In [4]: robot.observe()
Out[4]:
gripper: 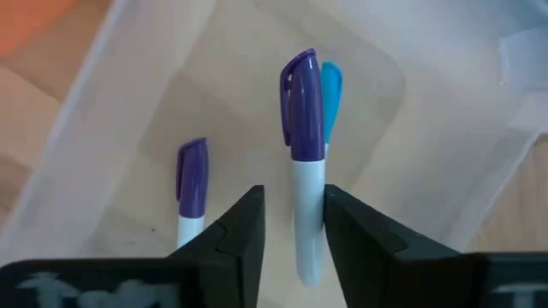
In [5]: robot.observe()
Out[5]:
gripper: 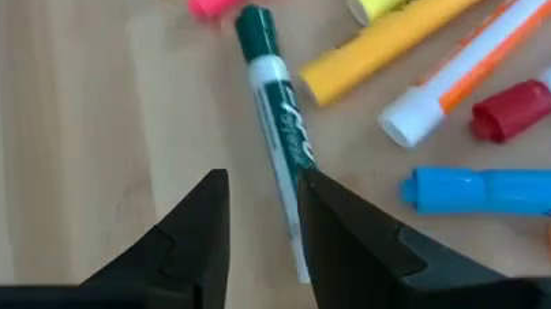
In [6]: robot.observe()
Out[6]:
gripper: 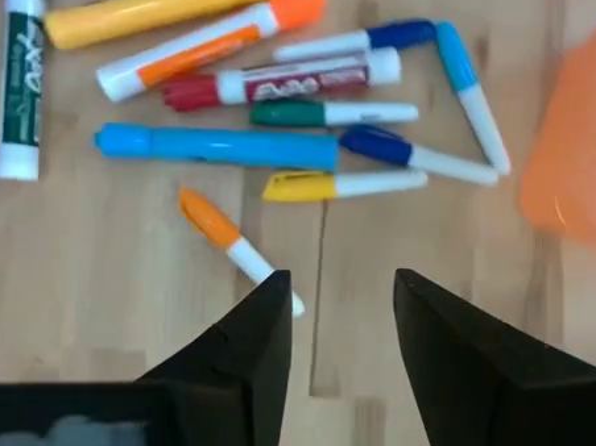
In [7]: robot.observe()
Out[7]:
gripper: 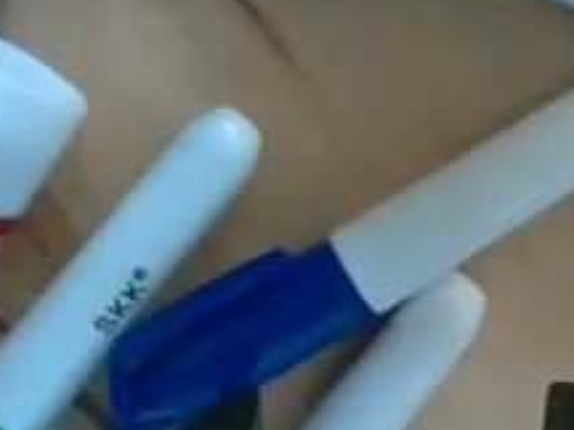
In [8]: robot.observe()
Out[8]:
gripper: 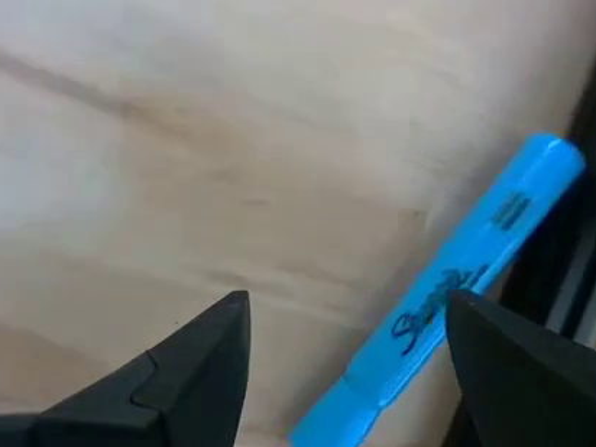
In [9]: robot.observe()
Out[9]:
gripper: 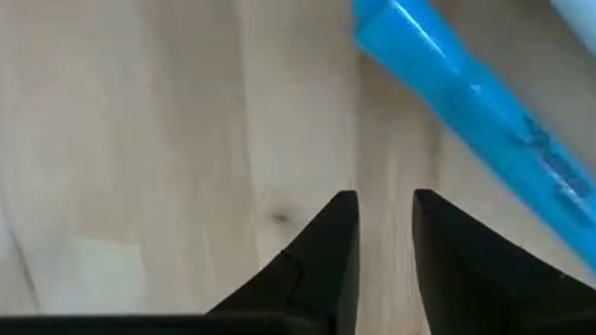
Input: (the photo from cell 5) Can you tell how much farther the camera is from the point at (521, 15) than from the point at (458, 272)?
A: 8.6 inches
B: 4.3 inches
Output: B
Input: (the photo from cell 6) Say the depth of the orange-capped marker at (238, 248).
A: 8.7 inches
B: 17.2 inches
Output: A
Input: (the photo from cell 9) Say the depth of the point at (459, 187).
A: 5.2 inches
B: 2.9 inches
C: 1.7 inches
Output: A
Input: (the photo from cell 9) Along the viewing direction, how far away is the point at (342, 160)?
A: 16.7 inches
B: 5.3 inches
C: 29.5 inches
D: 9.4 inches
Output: B
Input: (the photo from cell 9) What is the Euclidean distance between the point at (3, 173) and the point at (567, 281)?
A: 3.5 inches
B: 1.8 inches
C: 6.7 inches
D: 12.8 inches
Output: C
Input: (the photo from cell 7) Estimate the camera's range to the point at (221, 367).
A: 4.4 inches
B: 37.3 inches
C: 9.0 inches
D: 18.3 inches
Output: A
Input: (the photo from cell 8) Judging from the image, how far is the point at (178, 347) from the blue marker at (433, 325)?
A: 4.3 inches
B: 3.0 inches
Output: B
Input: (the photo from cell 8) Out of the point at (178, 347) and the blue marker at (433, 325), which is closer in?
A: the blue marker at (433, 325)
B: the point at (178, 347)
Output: B
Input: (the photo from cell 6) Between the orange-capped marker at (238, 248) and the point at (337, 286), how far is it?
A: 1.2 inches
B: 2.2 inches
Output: B
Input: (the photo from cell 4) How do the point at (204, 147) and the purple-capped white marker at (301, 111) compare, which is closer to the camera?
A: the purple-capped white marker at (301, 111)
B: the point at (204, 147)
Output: A
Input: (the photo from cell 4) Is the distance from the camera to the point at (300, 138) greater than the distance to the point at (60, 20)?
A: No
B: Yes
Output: A
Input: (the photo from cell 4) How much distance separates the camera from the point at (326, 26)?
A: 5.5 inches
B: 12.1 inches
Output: A
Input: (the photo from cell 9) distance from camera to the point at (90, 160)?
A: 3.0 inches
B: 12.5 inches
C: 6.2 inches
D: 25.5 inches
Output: C
